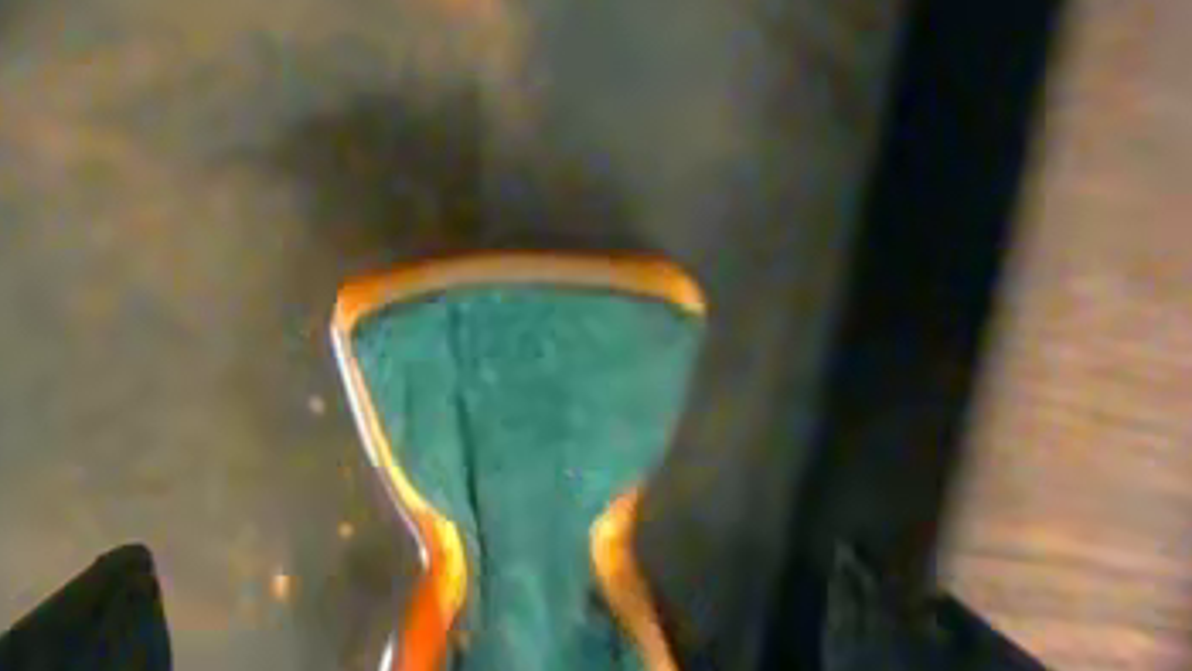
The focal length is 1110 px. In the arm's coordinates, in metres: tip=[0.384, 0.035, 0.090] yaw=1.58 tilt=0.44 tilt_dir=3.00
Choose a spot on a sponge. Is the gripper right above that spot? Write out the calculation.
Sponge: pixel (519, 444)
Where the gripper would land: (465, 437)
Error right in the picture: about 0.007 m
Error up in the picture: about -0.001 m
Picture right, in the arm's axes = (cos(yaw), sin(yaw)) = (cos(1.58), sin(1.58)) = (-0.009, 1.000)
Picture up, in the arm's axes = (-sin(yaw), cos(yaw)) = (-1.000, -0.009)
Move = error right * picture right + error up * picture up = 0.007 * (-0.009, 1.000) + (-0.001) * (-1.000, -0.009) = (0.001, 0.007) m
New position = tip + move = (0.384, 0.035) + (0.001, 0.007) = (0.385, 0.042) m
Length of the move = sqrt(0.001^2 + 0.007^2) = 0.007 m
Lined up (within 0.02 m)? 0.007 < 0.02, so yes
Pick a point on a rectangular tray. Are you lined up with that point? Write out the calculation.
Rectangular tray: pixel (93, 107)
Where the gripper would land: (465, 437)
Error right in the picture: about -0.062 m
Error up in the picture: about 0.049 m
Picture right, in the arm's axes = (cos(yaw), sin(yaw)) = (cos(1.58), sin(1.58)) = (-0.009, 1.000)
Picture up, in the arm's axes = (-sin(yaw), cos(yaw)) = (-1.000, -0.009)
Move = error right * picture right + error up * picture up = -0.062 * (-0.009, 1.000) + 0.049 * (-1.000, -0.009) = (-0.048, -0.062) m
New position = tip + move = (0.384, 0.035) + (-0.048, -0.062) = (0.336, -0.027) m
Length of the move = sqrt((-0.048)^2 + (-0.062)^2) = 0.078 m
Lined up (within 0.02 m)? 0.078 >= 0.02, so no
